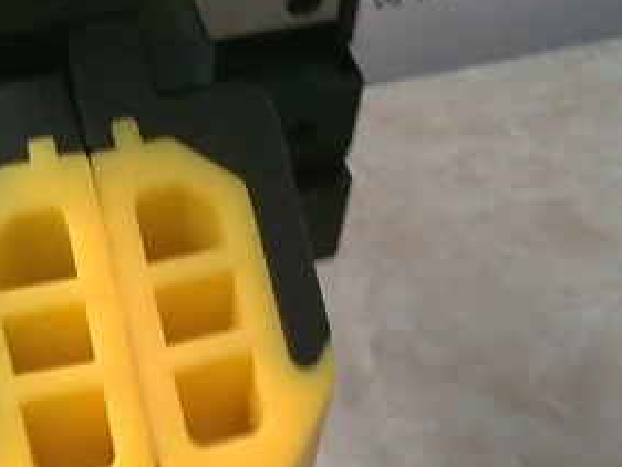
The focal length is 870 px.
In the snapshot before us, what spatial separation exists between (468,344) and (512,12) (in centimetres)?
40.3

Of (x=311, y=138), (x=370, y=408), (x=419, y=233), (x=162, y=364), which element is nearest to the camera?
(x=162, y=364)

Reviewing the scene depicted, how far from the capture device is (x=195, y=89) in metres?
0.120

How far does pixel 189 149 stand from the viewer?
0.378 feet

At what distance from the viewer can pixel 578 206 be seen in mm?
525

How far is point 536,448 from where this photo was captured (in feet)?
1.219

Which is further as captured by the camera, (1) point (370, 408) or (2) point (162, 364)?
(1) point (370, 408)

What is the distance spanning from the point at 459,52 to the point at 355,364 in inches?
16.01

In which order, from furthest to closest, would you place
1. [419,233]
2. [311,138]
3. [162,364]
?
1. [419,233]
2. [311,138]
3. [162,364]

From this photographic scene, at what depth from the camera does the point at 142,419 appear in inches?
4.00

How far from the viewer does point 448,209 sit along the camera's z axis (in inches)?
20.84

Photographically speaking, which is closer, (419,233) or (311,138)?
(311,138)

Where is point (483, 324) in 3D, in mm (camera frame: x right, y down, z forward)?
(83, 45, 440)

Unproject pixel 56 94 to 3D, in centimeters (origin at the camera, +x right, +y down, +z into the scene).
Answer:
(-3.4, -1.9, 11.7)

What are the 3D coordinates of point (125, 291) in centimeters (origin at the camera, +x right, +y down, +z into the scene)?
(-2.3, 0.7, 10.6)

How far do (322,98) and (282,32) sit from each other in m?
0.013

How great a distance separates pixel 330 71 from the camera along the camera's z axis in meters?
0.156

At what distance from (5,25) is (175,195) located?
0.034m

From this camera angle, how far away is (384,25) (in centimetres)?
72.6

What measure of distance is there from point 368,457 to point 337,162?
23.0 centimetres

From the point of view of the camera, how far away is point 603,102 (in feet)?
2.069

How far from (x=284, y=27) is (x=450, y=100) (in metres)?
0.515
